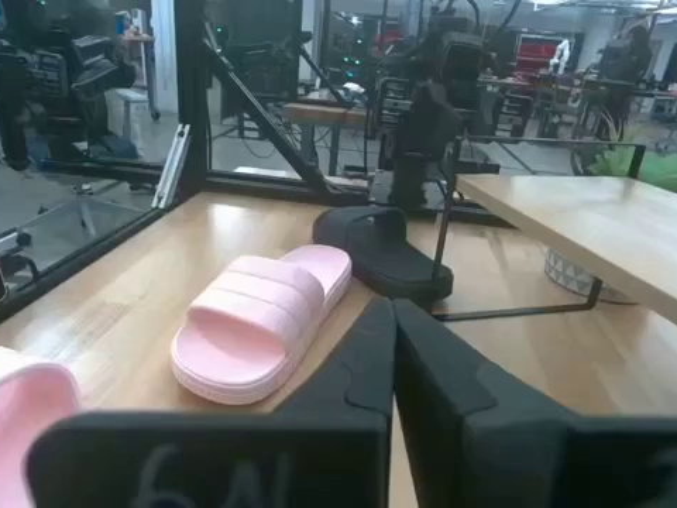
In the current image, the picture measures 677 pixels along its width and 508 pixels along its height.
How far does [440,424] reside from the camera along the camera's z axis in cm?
6.6

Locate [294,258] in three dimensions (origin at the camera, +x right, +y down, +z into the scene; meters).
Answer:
(-0.046, 0.005, 0.470)

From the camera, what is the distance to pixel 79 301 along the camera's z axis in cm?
42.8

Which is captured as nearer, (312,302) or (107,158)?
(312,302)

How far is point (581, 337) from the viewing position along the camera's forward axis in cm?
43.8

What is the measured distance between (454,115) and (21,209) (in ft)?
9.347

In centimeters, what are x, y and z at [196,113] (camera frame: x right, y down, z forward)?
(-22.6, -22.4, 73.0)

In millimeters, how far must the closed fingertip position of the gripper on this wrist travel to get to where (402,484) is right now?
205

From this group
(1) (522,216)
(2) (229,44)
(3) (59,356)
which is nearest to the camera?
(1) (522,216)

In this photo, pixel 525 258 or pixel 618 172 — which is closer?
pixel 618 172

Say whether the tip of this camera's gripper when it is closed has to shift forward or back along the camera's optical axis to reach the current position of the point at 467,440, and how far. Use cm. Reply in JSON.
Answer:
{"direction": "back", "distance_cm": 5.3}

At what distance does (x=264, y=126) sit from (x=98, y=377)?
0.505m

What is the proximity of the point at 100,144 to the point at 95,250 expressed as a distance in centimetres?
45.5

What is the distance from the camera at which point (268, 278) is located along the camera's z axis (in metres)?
0.378

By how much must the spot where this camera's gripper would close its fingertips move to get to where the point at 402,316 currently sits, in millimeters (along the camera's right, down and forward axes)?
(2, -6, -16)

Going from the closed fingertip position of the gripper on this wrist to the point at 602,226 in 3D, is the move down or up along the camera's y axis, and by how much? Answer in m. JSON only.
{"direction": "up", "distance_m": 0.037}

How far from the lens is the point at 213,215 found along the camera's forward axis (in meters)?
0.665

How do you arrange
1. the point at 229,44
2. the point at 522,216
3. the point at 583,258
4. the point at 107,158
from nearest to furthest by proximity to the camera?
the point at 583,258 → the point at 522,216 → the point at 229,44 → the point at 107,158

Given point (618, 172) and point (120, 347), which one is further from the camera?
point (618, 172)

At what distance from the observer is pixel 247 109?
29.22 inches

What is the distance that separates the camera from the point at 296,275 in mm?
380

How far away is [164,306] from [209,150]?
1.313 feet

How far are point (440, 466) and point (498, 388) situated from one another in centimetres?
1.4

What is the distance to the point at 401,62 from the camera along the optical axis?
21.24 inches

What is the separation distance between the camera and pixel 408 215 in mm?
713

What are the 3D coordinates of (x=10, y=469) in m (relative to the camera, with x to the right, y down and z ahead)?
(-0.166, 0.109, 0.230)

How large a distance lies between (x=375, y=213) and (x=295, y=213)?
0.187 metres
